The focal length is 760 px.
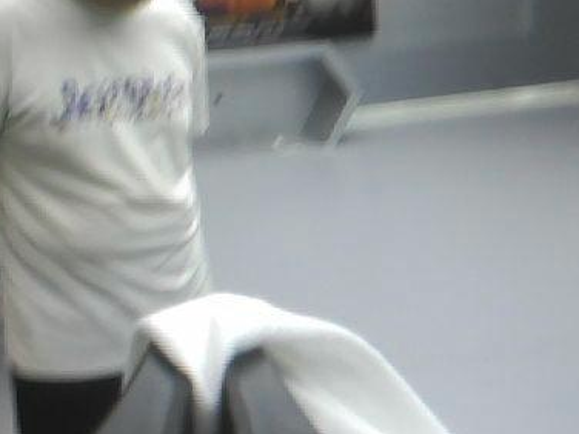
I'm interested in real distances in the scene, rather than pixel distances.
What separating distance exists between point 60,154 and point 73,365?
0.31 meters

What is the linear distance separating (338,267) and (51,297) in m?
1.80

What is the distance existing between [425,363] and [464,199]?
131.5 centimetres

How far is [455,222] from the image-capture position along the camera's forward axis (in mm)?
3087

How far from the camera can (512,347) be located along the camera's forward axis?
7.273ft

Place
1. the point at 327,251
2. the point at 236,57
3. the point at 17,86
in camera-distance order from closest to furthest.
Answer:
the point at 17,86
the point at 327,251
the point at 236,57

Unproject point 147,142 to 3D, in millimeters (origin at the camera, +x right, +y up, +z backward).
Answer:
(-188, 99, -993)

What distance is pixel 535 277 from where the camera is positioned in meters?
2.60

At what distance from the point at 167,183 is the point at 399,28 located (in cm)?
334.5

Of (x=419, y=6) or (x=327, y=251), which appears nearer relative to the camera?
(x=327, y=251)

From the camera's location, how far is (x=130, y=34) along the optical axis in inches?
37.29

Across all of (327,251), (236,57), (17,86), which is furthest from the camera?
(236,57)

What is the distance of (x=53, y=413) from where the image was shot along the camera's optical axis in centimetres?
108.9

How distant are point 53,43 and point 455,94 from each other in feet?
12.16

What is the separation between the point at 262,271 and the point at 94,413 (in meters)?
1.64

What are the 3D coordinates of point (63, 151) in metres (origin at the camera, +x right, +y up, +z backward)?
(-0.281, 0.082, -0.926)

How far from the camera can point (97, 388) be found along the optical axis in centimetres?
107.8

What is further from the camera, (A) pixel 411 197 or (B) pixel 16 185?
(A) pixel 411 197

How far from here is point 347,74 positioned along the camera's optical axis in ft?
13.46

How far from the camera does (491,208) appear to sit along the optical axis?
3.21 m

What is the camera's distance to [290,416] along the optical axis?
0.09 meters

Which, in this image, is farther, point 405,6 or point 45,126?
point 405,6

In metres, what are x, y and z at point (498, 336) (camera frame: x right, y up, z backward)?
(0.584, -0.336, -2.271)
